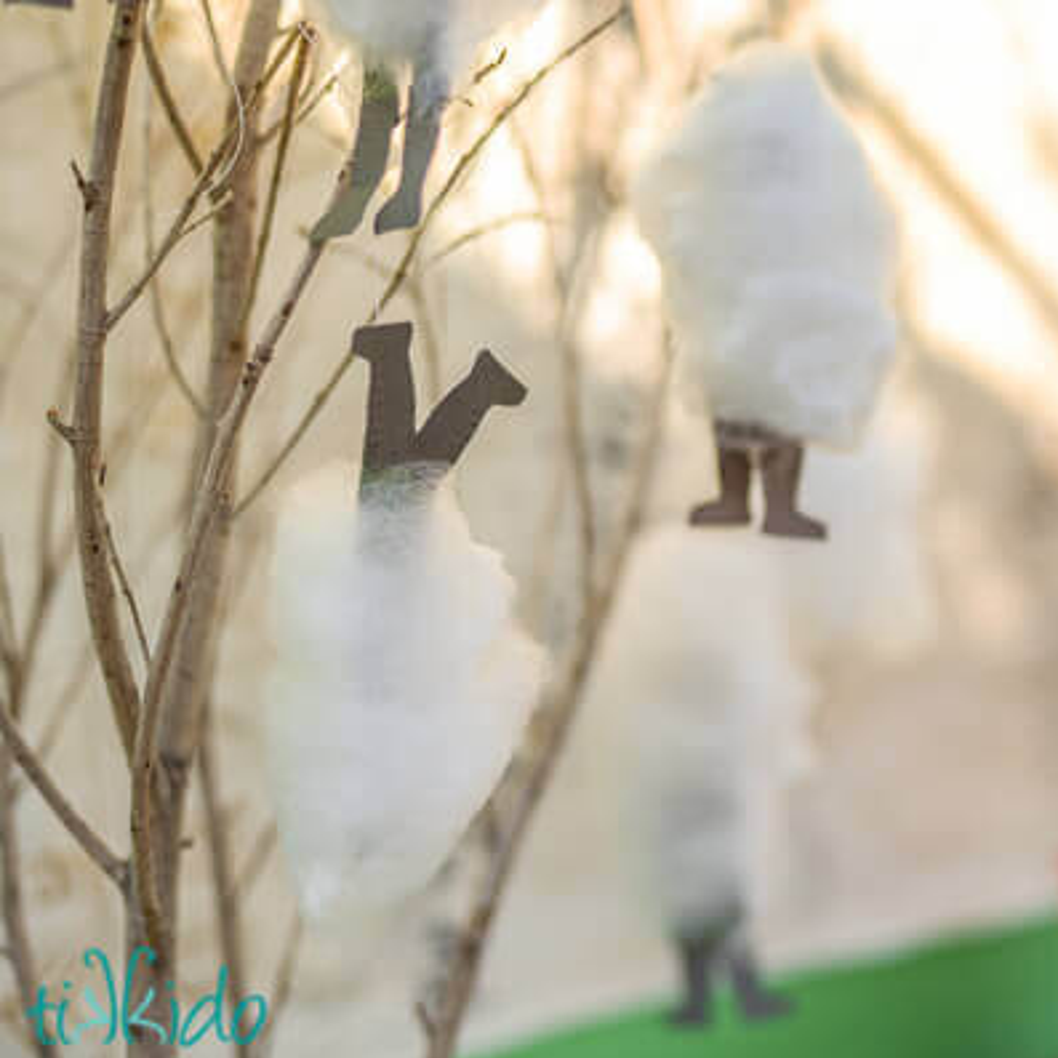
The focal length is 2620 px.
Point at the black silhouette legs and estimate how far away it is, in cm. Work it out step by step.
Location: (401, 409)
Edge pixels: (369, 417), (526, 393)
Apparent size = √((526 - 369)² + (417 - 393)²) = 159 px
Actual size ≈ 3.4 cm
Depth = focal length · actual size / apparent size = 2620 · 3.4 / 159 = 56.0 cm
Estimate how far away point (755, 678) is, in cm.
83.2
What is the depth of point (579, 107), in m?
0.647
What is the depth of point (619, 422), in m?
0.733
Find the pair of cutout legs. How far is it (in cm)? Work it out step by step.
Location: (379, 145)
Edge pixels: (353, 233), (438, 33)
Apparent size = √((438 - 353)² + (233 - 33)²) = 217 px
Actual size ≈ 4.6 cm
Depth = focal length · actual size / apparent size = 2620 · 4.6 / 217 = 55.5 cm
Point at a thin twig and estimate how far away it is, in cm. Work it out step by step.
Location: (203, 550)
Edge pixels: (155, 928), (315, 241)
Apparent size = √((315 - 155)² + (928 - 241)²) = 705 px
Actual size ≈ 14.8 cm
Depth = focal length · actual size / apparent size = 2620 · 14.8 / 705 = 55.0 cm
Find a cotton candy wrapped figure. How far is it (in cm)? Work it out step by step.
Location: (393, 648)
Edge pixels: (366, 910), (409, 329)
Apparent size = √((409 - 366)² + (910 - 329)²) = 583 px
Actual size ≈ 12.4 cm
Depth = focal length · actual size / apparent size = 2620 · 12.4 / 583 = 55.7 cm
